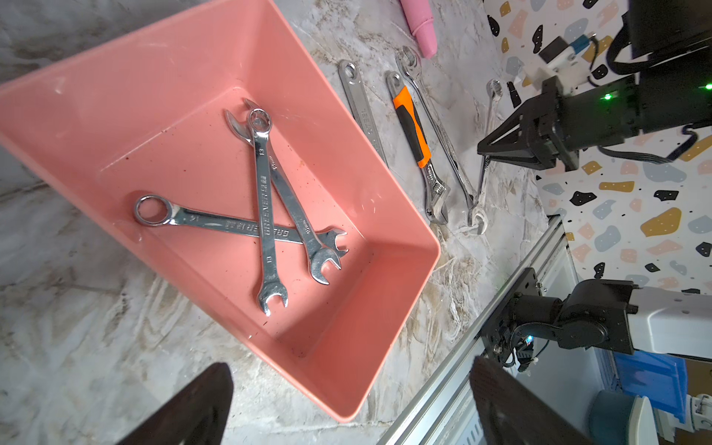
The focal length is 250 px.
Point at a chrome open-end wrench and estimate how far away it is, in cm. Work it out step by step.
Position in the image: (406, 56)
Opposite edges: (402, 47), (480, 224)
Span in the image = √((480 − 402)² + (224 − 47)²) = 193 px
Actual span ≈ 28.1 cm
Distance = focal length × actual span ÷ span in the image = 250 × 28.1 ÷ 193 = 36.4 cm
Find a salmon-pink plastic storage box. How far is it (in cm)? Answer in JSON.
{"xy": [112, 121], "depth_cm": 14.8}
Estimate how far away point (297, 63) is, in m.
0.176
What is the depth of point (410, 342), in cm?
31.2
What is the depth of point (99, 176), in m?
0.168
